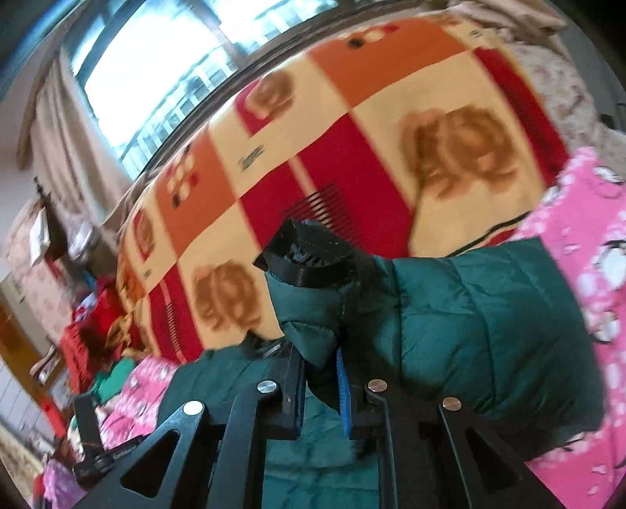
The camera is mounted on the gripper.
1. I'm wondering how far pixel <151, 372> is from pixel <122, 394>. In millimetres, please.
130 millimetres
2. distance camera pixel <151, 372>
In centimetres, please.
56.1 centimetres
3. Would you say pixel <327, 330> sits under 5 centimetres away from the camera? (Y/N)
N
